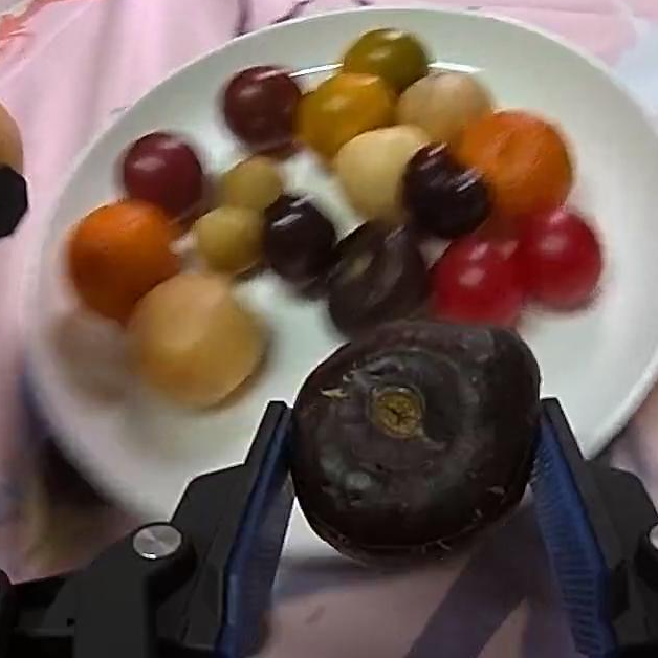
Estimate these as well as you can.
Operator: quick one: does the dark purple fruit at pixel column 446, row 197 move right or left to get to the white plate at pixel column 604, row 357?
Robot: right
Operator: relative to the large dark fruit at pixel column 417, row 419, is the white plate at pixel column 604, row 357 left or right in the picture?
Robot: right
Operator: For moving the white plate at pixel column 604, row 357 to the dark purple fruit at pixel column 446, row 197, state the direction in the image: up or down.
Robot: up
